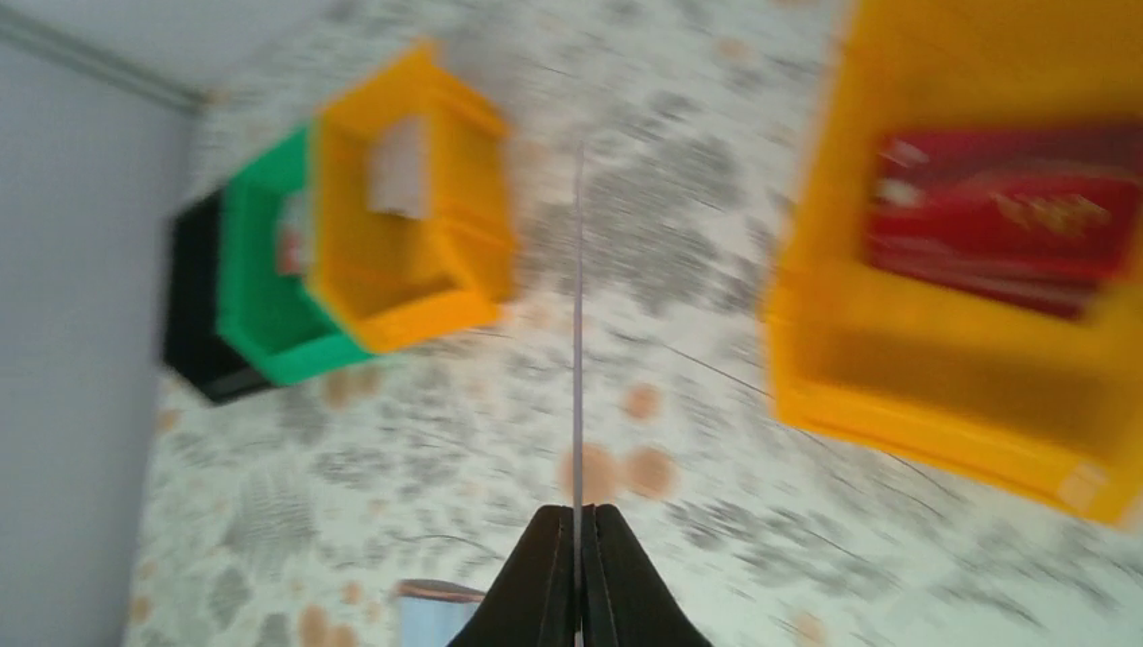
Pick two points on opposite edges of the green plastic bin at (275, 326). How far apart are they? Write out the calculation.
Actual span ≈ 18.5 cm
Opposite edges: (246, 167), (304, 379)
Apparent span = √((304 − 246)² + (379 − 167)²) = 220 px
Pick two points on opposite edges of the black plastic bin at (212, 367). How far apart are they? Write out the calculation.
Actual span ≈ 18.1 cm
Opposite edges: (177, 216), (224, 402)
Apparent span = √((224 − 177)² + (402 − 216)²) = 192 px
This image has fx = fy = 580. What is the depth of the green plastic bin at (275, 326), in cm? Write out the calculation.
Depth = focal length × actual span ÷ apparent span = 580 × 18.5 ÷ 220 = 48.8 cm
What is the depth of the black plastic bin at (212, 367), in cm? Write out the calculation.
Depth = focal length × actual span ÷ apparent span = 580 × 18.1 ÷ 192 = 54.7 cm
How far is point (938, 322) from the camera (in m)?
0.250
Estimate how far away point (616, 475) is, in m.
0.328
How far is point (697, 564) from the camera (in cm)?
29.5
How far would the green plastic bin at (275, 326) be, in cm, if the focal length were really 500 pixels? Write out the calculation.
Depth = focal length × actual span ÷ apparent span = 500 × 18.5 ÷ 220 = 42.0 cm
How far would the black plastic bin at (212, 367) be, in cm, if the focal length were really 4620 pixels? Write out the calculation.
Depth = focal length × actual span ÷ apparent span = 4620 × 18.1 ÷ 192 = 435.5 cm
